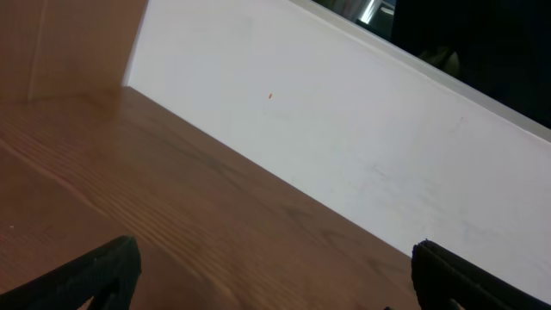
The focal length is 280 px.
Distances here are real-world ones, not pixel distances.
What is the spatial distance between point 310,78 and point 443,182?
35.4cm

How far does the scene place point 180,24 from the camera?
63.3 cm

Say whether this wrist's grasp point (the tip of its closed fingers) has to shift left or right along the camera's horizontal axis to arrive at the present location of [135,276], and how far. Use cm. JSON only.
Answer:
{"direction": "left", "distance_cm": 4.8}

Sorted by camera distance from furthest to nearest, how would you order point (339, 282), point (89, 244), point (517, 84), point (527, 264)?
point (527, 264), point (517, 84), point (339, 282), point (89, 244)

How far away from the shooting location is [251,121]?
25.98 inches

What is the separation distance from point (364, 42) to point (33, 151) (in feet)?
1.963

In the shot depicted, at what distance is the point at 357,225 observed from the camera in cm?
67.1

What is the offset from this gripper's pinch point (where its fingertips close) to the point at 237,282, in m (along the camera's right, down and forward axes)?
(-0.057, 0.148, 0.304)

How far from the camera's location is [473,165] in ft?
1.824

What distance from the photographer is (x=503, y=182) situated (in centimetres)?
55.1

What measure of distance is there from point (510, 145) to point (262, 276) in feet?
1.705

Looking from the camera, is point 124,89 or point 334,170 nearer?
point 334,170

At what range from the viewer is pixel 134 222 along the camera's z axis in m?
0.403

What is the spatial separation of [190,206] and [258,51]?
1.157 ft

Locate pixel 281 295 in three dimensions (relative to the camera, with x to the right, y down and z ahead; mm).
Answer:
(5, 208, 413)

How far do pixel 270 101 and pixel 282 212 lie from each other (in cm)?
24.6

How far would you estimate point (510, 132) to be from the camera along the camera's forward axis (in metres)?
0.521

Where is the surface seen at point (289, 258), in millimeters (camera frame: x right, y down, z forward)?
(20, 179, 483)

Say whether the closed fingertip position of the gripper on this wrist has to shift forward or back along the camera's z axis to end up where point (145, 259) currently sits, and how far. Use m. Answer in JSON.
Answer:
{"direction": "forward", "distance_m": 0.269}

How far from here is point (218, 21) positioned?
0.608 meters

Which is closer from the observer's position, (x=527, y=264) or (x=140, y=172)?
(x=140, y=172)

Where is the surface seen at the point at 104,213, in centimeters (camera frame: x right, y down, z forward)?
(-24.5, 8.2, 39.3)

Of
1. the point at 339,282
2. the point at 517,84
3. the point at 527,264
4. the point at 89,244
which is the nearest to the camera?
the point at 89,244

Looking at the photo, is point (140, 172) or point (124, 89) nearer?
point (140, 172)

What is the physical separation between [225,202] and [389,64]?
16.30 inches

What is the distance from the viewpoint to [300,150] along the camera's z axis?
64.8 centimetres

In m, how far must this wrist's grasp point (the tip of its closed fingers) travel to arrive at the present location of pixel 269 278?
0.370
